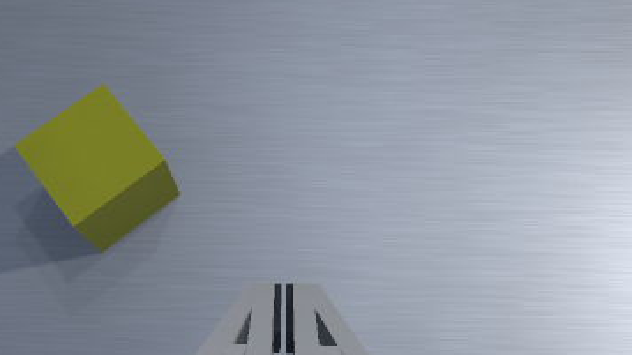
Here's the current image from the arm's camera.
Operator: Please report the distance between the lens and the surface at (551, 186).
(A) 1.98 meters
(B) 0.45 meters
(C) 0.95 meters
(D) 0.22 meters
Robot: (D)
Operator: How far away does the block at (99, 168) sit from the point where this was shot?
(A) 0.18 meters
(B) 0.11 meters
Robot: (A)
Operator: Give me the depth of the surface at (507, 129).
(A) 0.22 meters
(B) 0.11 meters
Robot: (A)
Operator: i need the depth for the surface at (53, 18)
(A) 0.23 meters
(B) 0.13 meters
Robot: (A)
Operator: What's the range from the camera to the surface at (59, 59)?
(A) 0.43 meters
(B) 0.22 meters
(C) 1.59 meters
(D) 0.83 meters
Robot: (B)
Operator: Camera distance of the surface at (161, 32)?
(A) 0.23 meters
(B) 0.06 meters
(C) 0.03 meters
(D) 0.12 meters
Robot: (A)
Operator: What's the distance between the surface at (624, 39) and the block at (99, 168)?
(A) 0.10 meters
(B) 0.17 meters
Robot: (B)
